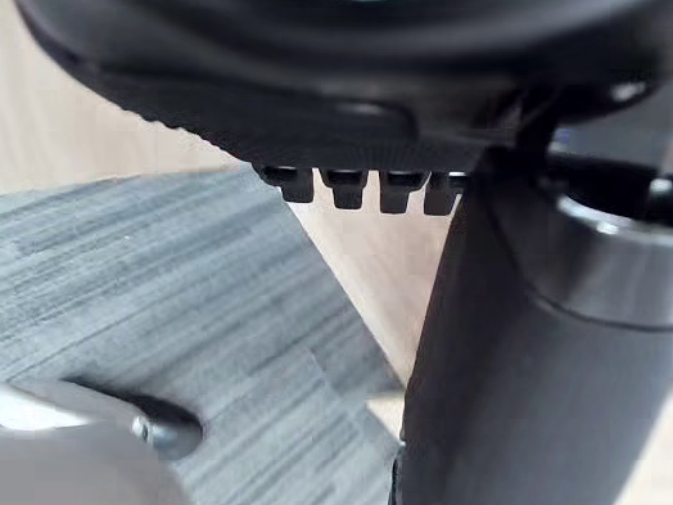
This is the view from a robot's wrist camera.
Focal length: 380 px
### camera to the surface at (229, 216) distance pls
A rough figure will do.
roughly 665 millimetres

### What's the camera's distance to the surface at (239, 377)? A rough figure will do.
roughly 590 millimetres

### Which sits closer to the camera, the surface at (175, 329) or the surface at (411, 442), in this frame?
the surface at (411, 442)

